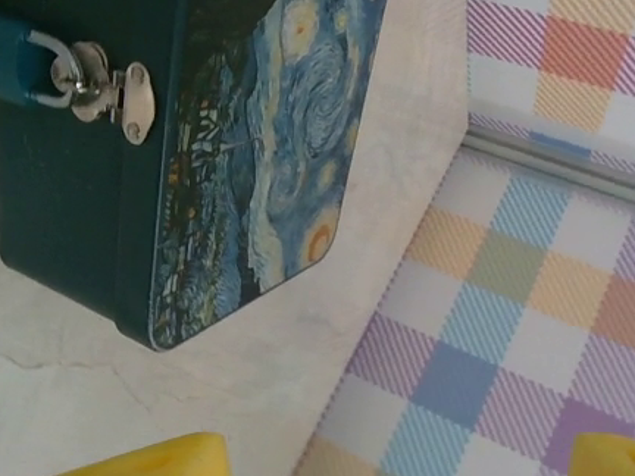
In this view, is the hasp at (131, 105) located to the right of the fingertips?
No

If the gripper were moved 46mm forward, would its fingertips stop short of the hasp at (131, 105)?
Yes

